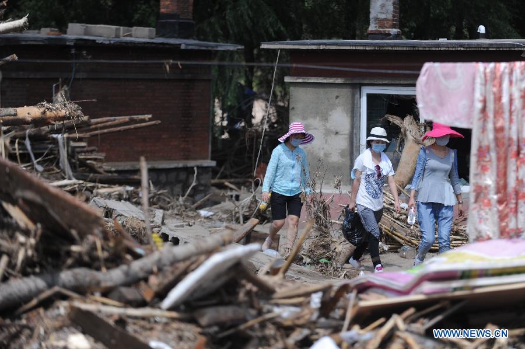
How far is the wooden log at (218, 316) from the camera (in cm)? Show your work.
Opposite edges: (194, 318), (249, 313)
True size ~ 34.8 cm
Size in the image = sqrt((249 - 194)**2 + (318 - 313)**2) = 55 px
Focal length ~ 1500 px
Distance = focal length * true size / size in the image = 1500 * 34.8 / 55 = 949.1 cm
